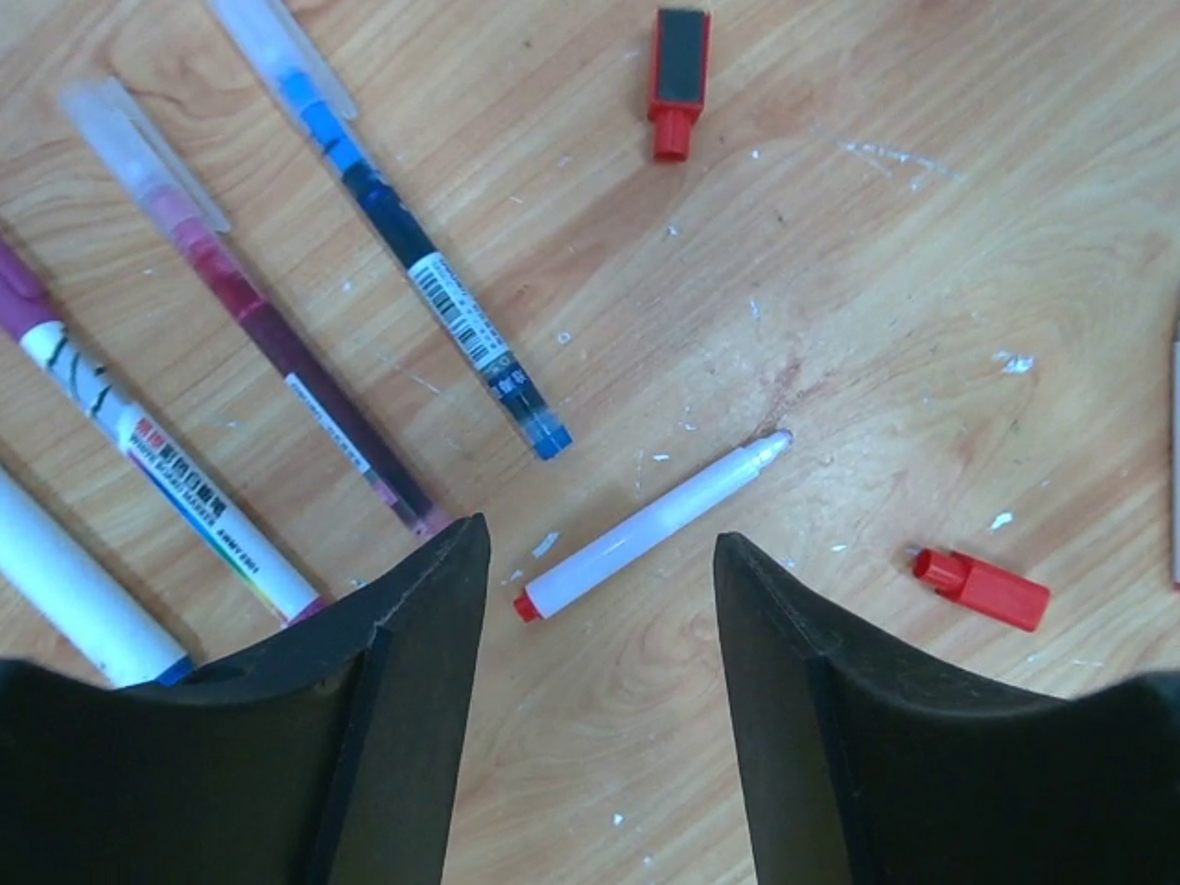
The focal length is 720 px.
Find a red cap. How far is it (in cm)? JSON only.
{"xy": [968, 581], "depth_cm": 18.5}
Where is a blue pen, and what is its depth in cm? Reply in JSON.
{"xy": [264, 28], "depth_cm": 17.1}
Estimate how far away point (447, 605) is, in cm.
11.0
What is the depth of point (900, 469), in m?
0.194
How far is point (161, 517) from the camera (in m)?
0.183
